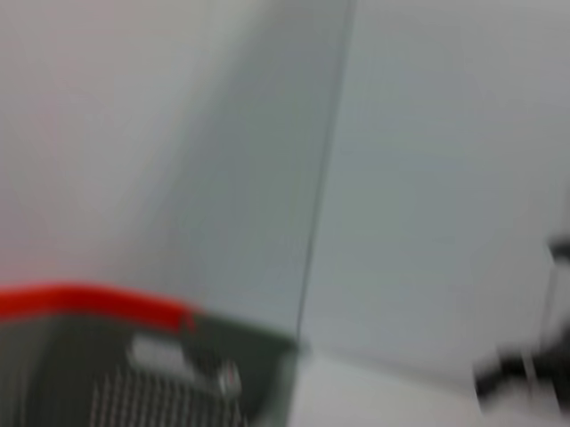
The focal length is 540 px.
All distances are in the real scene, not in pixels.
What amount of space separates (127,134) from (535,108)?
614 mm

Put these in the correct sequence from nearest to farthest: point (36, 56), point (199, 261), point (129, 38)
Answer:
point (36, 56) → point (129, 38) → point (199, 261)

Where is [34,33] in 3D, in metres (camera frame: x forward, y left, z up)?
(0.439, 0.196, 0.148)

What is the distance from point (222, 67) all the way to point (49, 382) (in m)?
0.400

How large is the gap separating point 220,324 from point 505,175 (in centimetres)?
59.0

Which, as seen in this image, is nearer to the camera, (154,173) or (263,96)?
(154,173)

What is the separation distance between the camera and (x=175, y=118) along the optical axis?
604 mm

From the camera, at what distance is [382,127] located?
912 millimetres

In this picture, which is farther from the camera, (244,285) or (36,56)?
(244,285)

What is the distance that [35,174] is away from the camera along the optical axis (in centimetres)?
46.0

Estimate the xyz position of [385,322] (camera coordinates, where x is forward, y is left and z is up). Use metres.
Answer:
(0.927, -0.180, -0.179)

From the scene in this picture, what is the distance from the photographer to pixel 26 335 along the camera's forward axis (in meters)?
0.452

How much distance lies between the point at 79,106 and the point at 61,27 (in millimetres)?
67

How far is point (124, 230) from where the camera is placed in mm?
561

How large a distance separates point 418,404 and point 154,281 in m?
0.385

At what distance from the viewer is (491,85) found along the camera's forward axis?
850mm

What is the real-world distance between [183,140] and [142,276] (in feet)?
0.528

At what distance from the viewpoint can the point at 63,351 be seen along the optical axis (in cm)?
47.5

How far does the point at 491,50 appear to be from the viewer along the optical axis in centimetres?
84.9

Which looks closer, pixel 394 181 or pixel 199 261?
pixel 199 261

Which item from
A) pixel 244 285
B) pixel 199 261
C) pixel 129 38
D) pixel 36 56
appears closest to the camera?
pixel 36 56

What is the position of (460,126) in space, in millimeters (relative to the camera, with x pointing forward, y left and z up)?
(867, -288, 145)

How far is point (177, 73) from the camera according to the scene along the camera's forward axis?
0.596m
